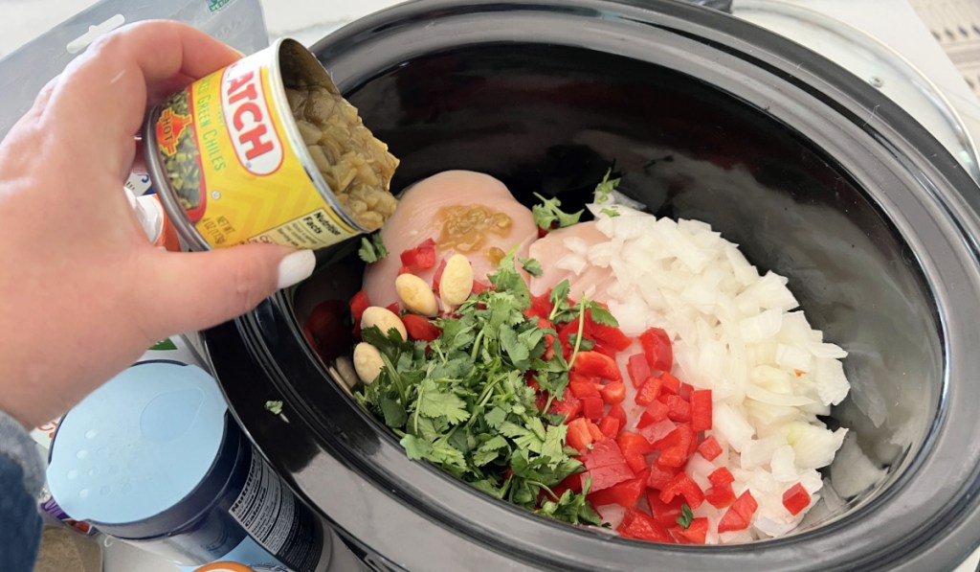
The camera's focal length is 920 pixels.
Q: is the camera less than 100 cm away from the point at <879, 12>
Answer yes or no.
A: yes
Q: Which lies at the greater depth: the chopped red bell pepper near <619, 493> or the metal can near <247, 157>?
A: chopped red bell pepper
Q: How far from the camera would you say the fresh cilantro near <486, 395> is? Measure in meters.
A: 0.407
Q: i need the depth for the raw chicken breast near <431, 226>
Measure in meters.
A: 0.470
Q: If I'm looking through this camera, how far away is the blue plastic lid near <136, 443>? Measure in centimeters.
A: 35.4
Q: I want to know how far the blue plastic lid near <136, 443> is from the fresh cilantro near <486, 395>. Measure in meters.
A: 0.144
